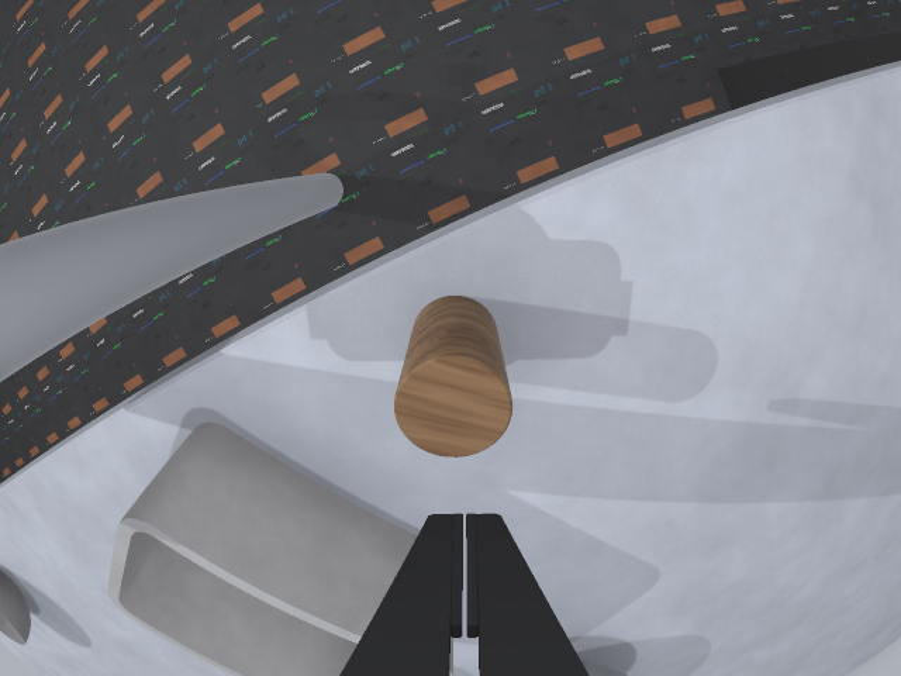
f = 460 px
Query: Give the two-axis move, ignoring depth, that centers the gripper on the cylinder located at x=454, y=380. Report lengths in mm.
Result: left 3, then up 21
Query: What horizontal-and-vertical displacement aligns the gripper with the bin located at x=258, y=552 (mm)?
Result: left 79, then down 59
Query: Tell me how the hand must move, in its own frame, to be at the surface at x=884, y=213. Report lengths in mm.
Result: right 212, then up 78, then forward 90
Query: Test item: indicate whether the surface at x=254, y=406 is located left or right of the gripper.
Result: left
